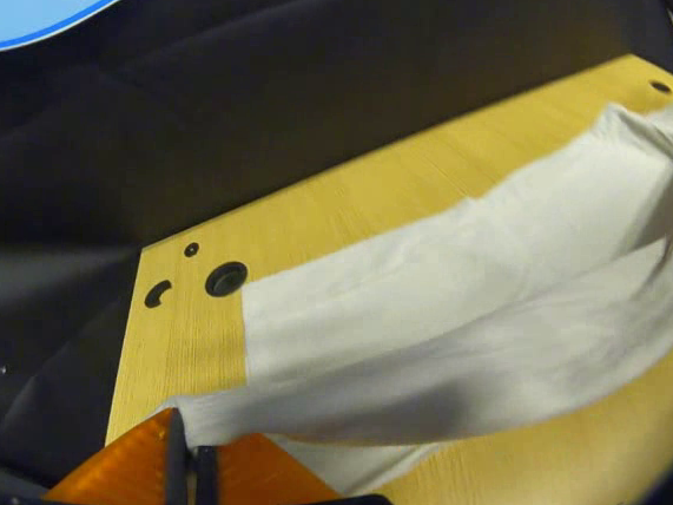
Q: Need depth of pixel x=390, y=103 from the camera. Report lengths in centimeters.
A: 42.5 cm
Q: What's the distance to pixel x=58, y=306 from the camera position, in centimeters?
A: 43.4 cm
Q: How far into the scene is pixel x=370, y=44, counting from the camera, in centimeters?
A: 33.9 cm
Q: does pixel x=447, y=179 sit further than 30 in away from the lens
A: No
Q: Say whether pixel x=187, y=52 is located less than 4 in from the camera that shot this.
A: No
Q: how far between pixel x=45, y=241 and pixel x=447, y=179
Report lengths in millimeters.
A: 524 mm
